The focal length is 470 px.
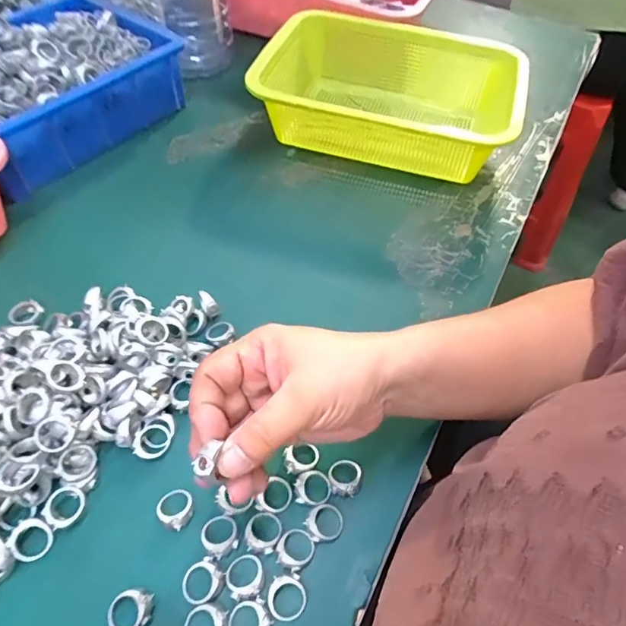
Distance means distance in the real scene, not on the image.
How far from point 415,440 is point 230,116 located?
16.31 inches

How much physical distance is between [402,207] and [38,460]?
0.365 metres

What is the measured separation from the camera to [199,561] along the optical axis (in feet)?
0.913

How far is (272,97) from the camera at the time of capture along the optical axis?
1.449 ft

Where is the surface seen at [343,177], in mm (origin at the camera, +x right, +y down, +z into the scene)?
(33, -140, 490)

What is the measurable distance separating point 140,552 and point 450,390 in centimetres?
20.7

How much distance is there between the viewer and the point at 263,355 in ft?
0.828

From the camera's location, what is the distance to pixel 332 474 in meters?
0.307

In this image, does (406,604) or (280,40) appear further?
(280,40)

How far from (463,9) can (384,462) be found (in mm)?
739

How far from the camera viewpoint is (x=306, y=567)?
10.79 inches

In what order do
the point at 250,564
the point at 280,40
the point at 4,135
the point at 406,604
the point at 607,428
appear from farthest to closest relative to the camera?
the point at 280,40 → the point at 4,135 → the point at 250,564 → the point at 406,604 → the point at 607,428

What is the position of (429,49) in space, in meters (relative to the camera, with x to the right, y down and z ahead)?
(0.135, -0.303, 0.539)

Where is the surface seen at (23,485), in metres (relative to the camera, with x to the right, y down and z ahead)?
(-0.168, 0.101, 0.283)

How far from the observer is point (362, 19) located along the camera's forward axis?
0.543 meters

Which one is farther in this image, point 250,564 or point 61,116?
point 61,116

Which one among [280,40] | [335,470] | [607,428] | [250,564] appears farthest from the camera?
[280,40]

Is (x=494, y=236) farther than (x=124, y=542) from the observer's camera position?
Yes

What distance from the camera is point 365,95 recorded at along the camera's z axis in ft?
1.880

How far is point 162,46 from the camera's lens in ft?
1.622

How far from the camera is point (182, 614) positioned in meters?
0.264

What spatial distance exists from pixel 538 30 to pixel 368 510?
763 mm

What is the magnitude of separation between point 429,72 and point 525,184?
0.620 ft
